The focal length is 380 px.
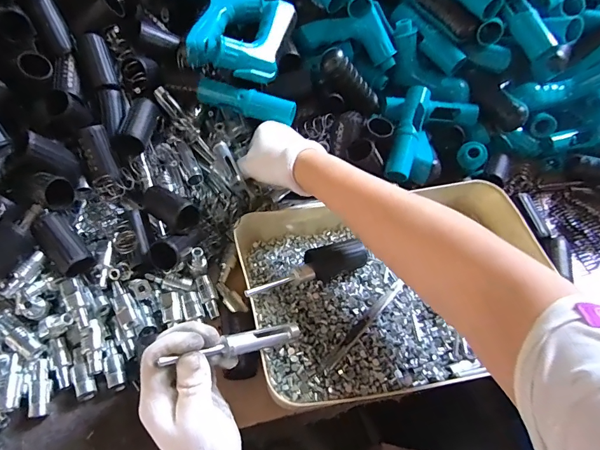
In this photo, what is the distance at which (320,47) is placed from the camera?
1.800ft

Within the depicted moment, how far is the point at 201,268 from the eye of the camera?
423 millimetres

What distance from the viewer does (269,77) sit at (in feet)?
1.54

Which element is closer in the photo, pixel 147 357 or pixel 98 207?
pixel 147 357

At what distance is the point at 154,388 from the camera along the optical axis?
278mm

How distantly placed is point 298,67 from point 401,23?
153 mm

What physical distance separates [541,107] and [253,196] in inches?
17.06

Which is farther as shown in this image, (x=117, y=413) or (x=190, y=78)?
(x=190, y=78)

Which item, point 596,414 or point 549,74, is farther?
point 549,74

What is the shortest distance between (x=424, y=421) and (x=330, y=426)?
21.8 cm

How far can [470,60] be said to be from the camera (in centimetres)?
57.0

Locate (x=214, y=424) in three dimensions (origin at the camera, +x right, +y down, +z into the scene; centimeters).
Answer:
(-6.9, 16.0, 29.0)

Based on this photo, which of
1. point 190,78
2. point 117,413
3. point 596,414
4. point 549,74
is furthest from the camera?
point 549,74

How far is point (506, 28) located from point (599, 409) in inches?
19.77

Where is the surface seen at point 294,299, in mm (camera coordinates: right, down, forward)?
(-7, 80, 408)

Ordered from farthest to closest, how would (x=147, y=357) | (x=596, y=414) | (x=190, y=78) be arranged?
(x=190, y=78) → (x=147, y=357) → (x=596, y=414)

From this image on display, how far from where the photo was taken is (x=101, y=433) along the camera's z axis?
331 millimetres

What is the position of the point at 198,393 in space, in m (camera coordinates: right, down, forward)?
(-0.079, 0.131, 0.282)

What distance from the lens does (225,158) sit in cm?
45.9

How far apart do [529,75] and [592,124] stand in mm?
109

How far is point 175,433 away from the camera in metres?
0.27

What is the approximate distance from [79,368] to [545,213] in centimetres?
60.1

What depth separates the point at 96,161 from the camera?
1.368 feet
